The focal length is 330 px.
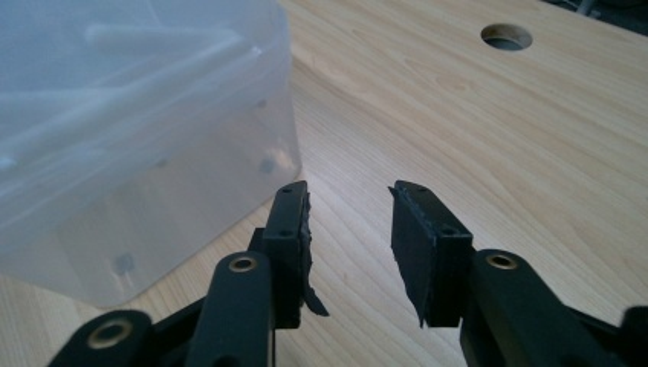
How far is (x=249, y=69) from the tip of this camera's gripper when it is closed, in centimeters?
8.9

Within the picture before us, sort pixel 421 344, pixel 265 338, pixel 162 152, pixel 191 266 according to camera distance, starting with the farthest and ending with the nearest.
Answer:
pixel 191 266, pixel 421 344, pixel 162 152, pixel 265 338

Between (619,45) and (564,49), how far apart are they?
51 mm

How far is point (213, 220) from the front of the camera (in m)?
0.215

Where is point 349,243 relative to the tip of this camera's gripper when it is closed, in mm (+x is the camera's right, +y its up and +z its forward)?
(8, -33, 107)

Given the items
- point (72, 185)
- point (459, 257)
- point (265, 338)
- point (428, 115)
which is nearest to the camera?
point (265, 338)

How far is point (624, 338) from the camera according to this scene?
0.189ft

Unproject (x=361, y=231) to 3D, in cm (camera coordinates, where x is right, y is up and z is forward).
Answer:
(2.6, -3.3, 22.5)

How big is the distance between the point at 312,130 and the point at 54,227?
18.7cm

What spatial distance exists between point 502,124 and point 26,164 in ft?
0.980

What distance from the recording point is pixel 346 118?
11.29 inches

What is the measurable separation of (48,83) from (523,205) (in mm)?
267

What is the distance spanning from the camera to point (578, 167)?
0.243m

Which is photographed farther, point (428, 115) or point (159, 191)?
point (428, 115)

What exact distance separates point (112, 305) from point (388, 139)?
0.733 feet

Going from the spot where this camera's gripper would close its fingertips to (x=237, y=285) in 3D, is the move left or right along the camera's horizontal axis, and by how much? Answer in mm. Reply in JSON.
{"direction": "left", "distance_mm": 25}

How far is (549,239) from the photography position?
213mm

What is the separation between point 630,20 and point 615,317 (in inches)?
70.38

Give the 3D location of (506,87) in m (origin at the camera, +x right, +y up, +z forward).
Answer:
(0.164, 0.085, 0.296)

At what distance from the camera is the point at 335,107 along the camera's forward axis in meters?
0.295

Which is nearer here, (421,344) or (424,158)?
(421,344)

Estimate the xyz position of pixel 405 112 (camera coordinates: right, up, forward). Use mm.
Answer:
(71, 61, 286)

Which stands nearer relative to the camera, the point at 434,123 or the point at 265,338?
the point at 265,338

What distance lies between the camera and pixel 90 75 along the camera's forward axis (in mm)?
125

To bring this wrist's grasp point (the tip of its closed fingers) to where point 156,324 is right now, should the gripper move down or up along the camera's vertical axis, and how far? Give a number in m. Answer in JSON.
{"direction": "down", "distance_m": 0.020}

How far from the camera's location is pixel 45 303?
210 millimetres

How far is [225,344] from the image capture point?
0.163ft
